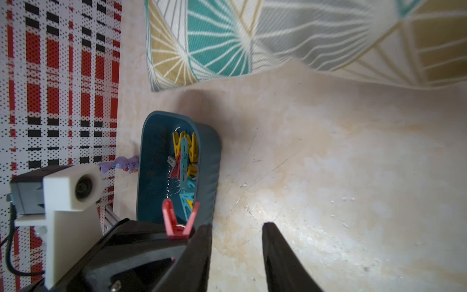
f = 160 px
| the storage box at pixel (152, 151) lateral offset from jaws | Left 0.176 m. |
| fingertips to the storage box at pixel (152, 151) along approach axis | 0.231 m. |
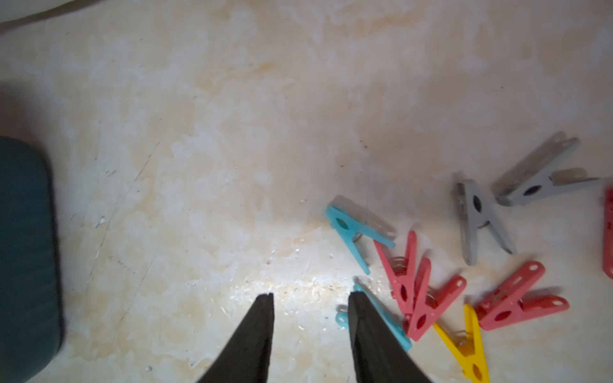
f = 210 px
| the teal pin at pixel (353, 232) lateral offset from jaws | Right 0.029 m. |
| fingertips to the yellow pin at pixel (467, 345) along approach axis | 0.032 m. |
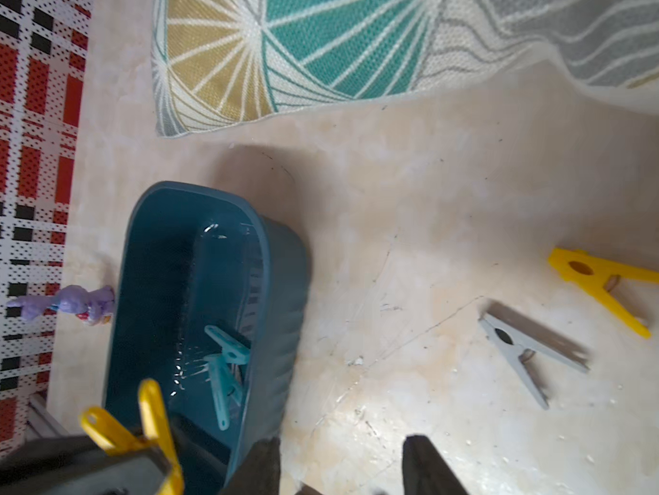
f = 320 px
| the storage box at pixel (289, 306) lateral offset from jaws | Left 0.038 m. |
| fingertips to the storage box at pixel (289, 306) along approach axis | 0.135 m. |
